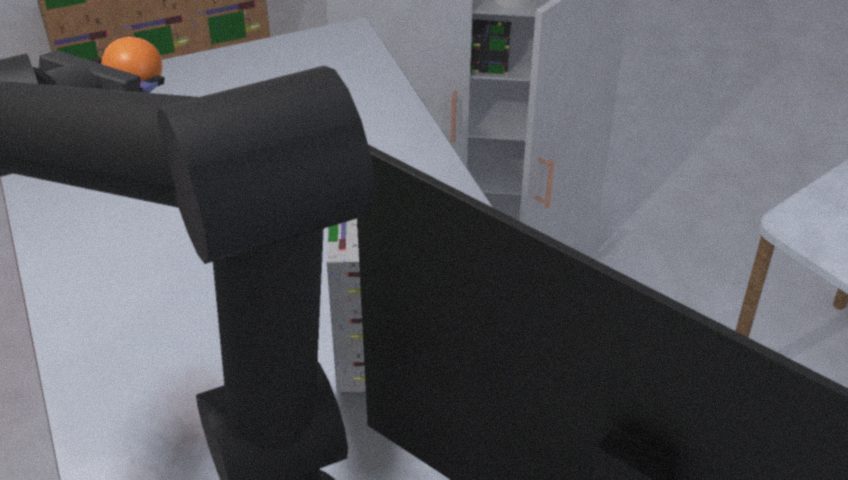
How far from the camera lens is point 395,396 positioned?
1.077 meters

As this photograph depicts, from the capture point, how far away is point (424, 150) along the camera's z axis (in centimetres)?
157.9

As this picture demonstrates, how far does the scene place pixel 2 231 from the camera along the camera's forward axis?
8.927 feet

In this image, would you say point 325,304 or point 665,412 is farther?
point 325,304

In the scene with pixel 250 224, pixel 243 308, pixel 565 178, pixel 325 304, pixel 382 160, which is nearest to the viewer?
pixel 250 224

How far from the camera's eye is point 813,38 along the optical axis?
3.326 meters

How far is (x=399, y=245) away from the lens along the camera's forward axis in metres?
0.939

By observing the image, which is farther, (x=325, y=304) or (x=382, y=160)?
(x=325, y=304)

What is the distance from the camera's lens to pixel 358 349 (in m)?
1.220

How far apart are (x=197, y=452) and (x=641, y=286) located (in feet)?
1.970

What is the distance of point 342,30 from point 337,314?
28.93 inches

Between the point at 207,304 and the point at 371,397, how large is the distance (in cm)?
33.8

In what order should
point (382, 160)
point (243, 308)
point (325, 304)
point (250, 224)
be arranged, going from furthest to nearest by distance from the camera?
point (325, 304) → point (382, 160) → point (243, 308) → point (250, 224)

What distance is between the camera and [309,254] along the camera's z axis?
2.486 ft

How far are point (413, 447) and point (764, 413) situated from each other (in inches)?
16.50

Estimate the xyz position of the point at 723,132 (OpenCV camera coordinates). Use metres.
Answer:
(0.778, -0.279, 3.003)

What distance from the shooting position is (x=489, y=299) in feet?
2.955

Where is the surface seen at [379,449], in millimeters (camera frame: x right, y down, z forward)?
(-47, 220, 1212)

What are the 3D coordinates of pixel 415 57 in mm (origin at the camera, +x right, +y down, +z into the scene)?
(-17, -370, 2344)

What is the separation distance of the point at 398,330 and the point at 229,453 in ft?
0.583

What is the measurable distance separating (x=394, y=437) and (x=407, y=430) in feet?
0.096

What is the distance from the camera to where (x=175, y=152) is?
68.1cm

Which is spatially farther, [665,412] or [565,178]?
[565,178]
